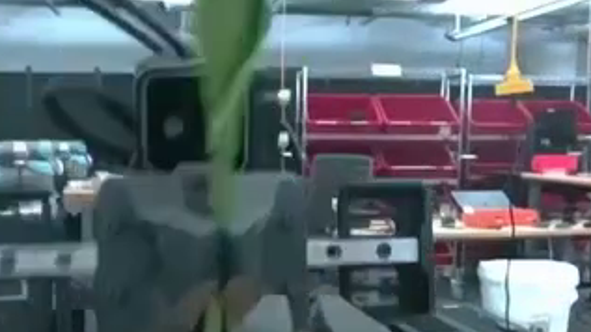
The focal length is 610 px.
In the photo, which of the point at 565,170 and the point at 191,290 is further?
the point at 565,170

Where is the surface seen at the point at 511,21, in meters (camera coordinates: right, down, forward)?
(1.703, -1.136, 5.042)

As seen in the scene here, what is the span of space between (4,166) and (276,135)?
7.944ft

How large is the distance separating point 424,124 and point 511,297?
179.7 centimetres

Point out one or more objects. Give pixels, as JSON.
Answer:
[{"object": "stem", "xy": [228, 6]}]

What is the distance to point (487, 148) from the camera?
4444 millimetres

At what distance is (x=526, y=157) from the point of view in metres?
4.35

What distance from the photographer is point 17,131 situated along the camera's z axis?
4302mm

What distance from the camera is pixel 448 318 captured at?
2.36 meters

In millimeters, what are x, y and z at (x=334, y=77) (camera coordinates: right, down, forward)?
(281, -657, 4648)

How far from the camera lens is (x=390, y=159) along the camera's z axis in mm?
4242

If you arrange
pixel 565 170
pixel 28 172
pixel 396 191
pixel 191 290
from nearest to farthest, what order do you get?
1. pixel 191 290
2. pixel 396 191
3. pixel 28 172
4. pixel 565 170

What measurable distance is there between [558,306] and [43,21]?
4.06 meters

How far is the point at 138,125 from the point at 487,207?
3308 millimetres

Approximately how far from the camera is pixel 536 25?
16.976 feet

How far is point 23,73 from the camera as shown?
14.568 feet

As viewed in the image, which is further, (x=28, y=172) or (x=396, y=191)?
(x=28, y=172)

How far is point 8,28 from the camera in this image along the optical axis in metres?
4.60
